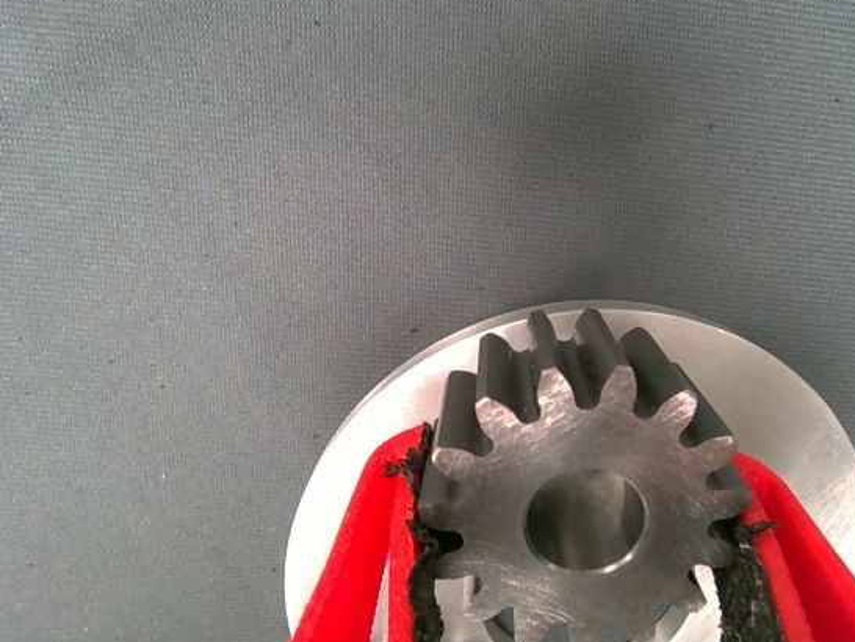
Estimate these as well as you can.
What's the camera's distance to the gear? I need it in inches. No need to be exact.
3in

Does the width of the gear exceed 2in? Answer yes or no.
No

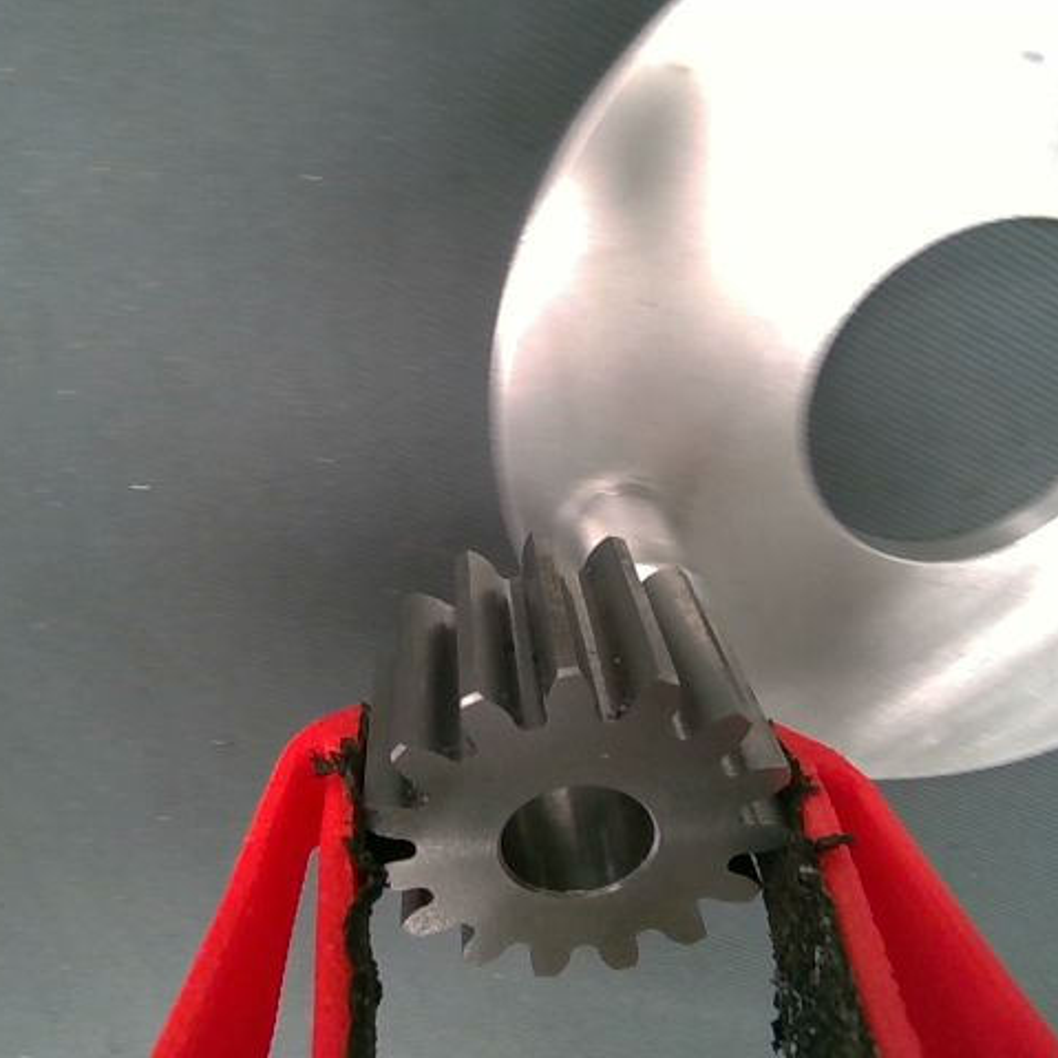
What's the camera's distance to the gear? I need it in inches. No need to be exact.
3in

